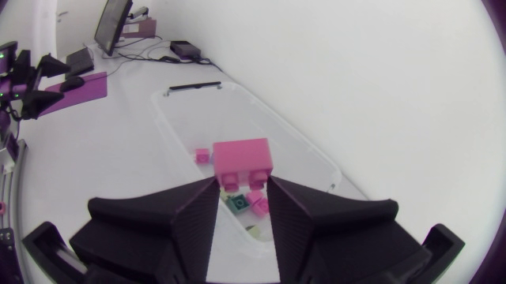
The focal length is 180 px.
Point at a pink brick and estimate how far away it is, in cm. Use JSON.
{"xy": [243, 160], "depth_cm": 9.3}
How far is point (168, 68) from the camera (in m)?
0.763
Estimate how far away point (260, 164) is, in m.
0.093
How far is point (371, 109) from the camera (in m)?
0.416
